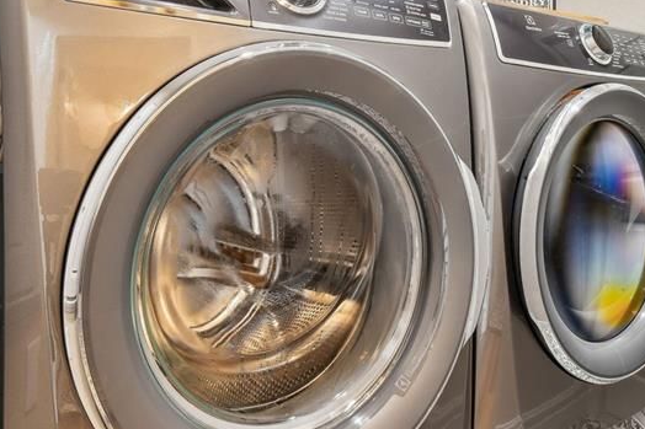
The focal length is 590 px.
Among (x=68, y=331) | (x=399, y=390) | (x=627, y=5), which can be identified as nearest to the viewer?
(x=68, y=331)

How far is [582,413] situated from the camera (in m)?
1.01

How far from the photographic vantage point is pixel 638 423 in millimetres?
1118

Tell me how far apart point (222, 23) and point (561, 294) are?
2.22 feet

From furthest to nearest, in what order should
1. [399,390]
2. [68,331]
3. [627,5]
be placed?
1. [627,5]
2. [399,390]
3. [68,331]

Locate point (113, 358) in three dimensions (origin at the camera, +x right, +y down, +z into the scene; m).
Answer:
(-0.20, 0.13, 0.57)

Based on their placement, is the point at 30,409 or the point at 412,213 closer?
the point at 30,409

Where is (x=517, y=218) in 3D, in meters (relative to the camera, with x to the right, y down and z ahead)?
(0.29, 0.00, 0.87)

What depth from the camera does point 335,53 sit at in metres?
0.67

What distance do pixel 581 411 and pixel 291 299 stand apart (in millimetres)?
545

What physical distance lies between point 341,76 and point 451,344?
384 millimetres

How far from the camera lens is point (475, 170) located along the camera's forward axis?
87cm

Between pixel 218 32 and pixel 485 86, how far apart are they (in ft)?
1.40

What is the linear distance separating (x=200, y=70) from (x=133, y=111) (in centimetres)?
8

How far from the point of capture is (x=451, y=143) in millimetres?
817

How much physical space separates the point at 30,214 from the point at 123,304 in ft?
0.40

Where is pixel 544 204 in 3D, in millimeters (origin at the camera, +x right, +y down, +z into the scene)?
(341, -17, 888)

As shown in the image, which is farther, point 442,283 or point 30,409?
point 442,283

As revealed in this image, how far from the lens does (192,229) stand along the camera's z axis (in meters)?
0.79

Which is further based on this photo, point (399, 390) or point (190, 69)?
point (399, 390)

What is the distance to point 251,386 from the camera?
80 centimetres

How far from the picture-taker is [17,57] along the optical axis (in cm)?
56

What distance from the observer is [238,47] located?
2.10ft
